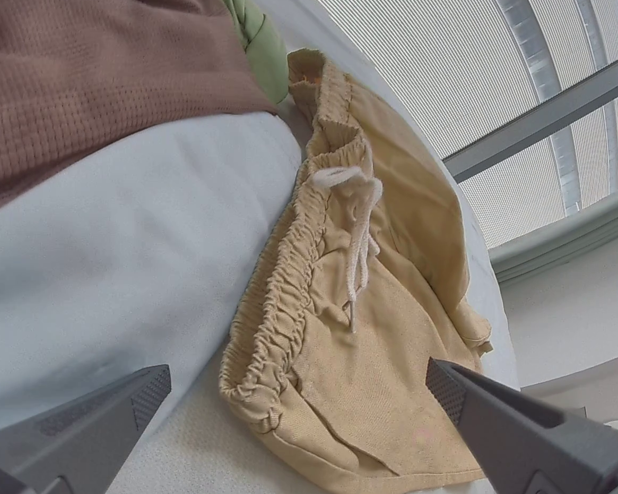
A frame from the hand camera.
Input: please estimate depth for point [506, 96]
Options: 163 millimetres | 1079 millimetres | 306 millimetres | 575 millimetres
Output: 1079 millimetres
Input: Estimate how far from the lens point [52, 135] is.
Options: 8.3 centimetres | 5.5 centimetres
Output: 5.5 centimetres
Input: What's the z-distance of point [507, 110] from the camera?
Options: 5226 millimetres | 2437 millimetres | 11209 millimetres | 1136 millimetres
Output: 1136 millimetres
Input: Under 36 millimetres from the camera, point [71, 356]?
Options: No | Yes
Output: No
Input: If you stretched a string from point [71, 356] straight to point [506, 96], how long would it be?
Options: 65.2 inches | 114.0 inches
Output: 65.2 inches
